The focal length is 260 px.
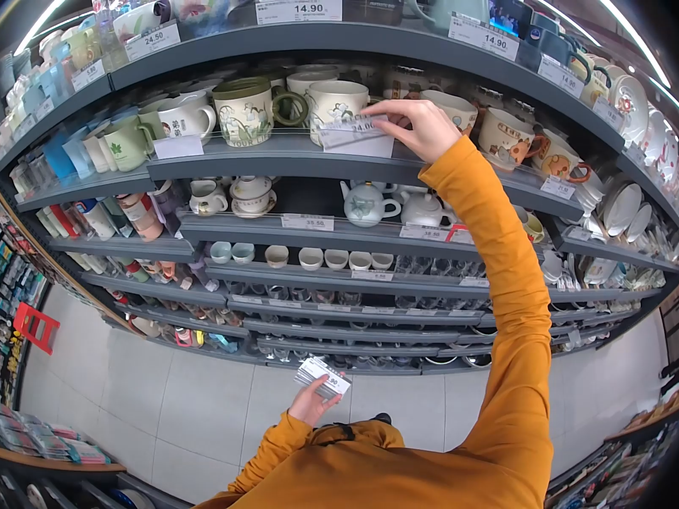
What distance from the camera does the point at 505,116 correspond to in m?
0.347

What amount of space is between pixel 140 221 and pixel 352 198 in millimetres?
584

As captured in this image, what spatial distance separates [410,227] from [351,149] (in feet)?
0.664

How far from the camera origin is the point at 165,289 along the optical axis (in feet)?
2.742

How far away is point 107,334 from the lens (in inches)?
56.04

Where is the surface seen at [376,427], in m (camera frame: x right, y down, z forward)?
(0.105, 0.446, 0.563)

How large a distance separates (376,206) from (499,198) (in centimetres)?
25.4

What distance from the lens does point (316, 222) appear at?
49.4cm

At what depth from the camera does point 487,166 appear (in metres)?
0.264

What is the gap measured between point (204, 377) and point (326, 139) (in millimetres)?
1561

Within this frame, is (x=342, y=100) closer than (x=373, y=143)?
Yes

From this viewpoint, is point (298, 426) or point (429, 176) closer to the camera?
point (429, 176)

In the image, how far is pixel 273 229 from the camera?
513 millimetres

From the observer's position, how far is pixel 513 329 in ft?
0.924

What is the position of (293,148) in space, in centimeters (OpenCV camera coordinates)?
(-6.9, -16.6, 37.9)

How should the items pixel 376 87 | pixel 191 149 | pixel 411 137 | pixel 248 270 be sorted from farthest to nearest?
pixel 248 270 → pixel 376 87 → pixel 191 149 → pixel 411 137

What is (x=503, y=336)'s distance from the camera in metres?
0.296

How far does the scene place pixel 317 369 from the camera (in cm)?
48.2

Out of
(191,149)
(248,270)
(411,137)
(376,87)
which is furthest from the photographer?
(248,270)

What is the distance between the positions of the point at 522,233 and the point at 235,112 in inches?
16.75

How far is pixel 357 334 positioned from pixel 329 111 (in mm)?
830

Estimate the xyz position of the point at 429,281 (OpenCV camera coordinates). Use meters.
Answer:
(0.239, 0.069, 0.657)

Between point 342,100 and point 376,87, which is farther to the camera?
point 376,87
